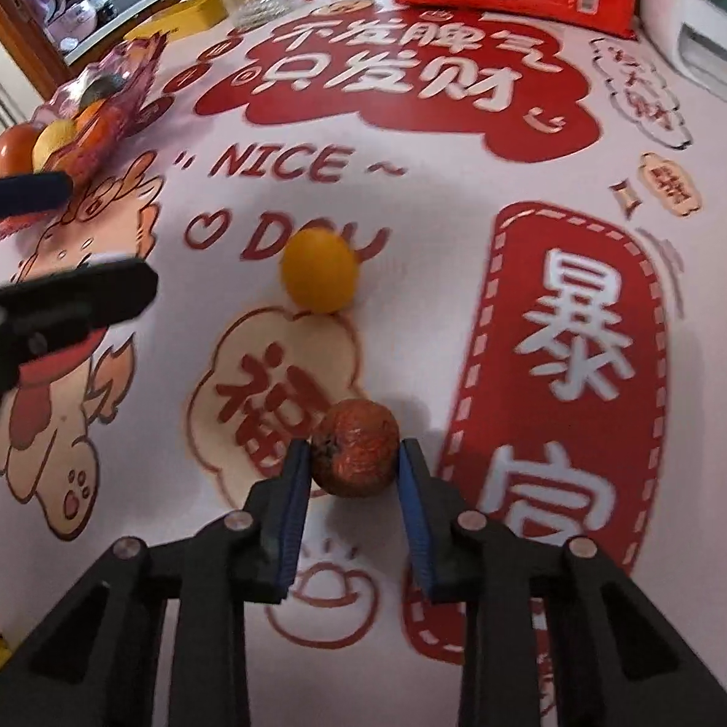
**How far is the mottled red fruit @ (357, 439) located from the pink scalloped plate @ (70, 163)?**
9.8 in.

**How wide is the mottled red fruit @ (357, 439), so I know how far to open the claw?**
1.1 in.

**From where this photo was taken, how far away is the pink scalloped plate @ (70, 163)?**
6.8 in.

